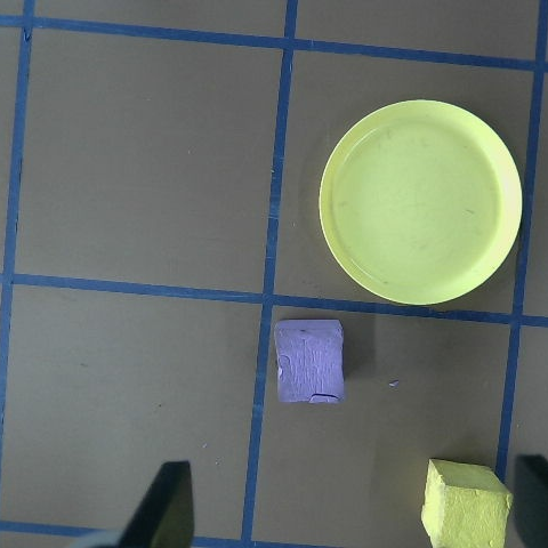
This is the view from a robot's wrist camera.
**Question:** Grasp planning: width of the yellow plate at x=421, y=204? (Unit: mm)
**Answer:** Around 188 millimetres

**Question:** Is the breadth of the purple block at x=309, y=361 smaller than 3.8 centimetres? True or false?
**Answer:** False

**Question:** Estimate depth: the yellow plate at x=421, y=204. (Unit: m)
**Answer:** Around 0.50 metres

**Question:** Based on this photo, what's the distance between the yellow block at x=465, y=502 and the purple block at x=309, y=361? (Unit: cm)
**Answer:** Around 18 centimetres

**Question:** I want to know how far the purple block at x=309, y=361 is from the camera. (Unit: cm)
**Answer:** Around 47 centimetres

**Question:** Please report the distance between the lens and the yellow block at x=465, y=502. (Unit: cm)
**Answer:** Around 45 centimetres

